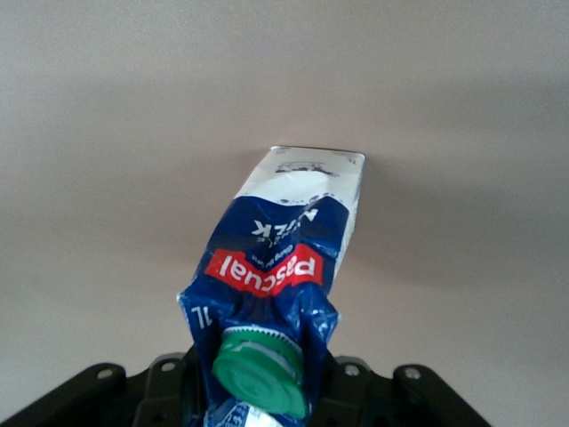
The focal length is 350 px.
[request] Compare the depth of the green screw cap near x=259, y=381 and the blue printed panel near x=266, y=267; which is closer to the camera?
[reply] green screw cap
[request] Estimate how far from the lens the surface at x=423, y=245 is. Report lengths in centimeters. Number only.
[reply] 29.1
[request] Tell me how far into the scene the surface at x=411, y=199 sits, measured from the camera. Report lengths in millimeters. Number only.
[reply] 275
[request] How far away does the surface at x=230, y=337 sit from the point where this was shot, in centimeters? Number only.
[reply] 10.5
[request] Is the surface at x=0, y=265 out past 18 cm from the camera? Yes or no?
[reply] yes
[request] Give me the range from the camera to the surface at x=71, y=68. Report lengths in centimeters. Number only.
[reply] 28.0
